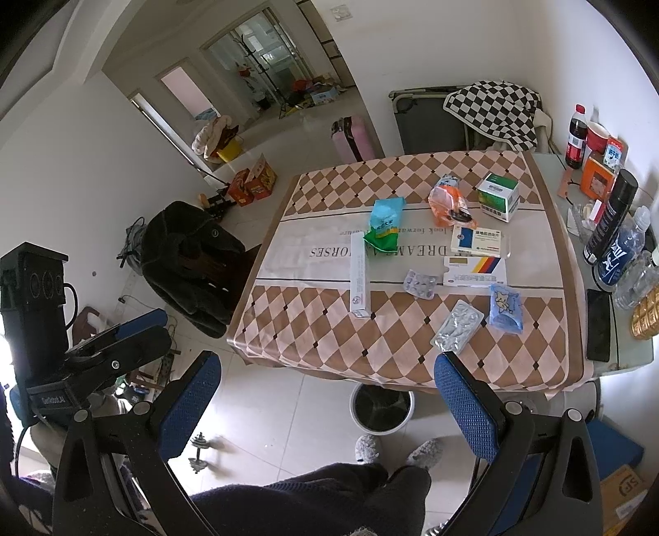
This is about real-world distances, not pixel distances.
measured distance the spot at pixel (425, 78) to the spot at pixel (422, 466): 188.7 centimetres.
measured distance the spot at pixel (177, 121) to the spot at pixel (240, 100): 152.1 centimetres.
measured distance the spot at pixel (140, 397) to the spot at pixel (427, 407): 242.1 centimetres.
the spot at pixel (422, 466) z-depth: 83.2 centimetres.
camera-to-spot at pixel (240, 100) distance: 385.3 centimetres.
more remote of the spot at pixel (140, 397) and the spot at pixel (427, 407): The spot at pixel (140, 397).
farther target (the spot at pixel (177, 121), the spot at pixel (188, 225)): The spot at pixel (177, 121).
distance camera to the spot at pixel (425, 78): 95.7 centimetres.
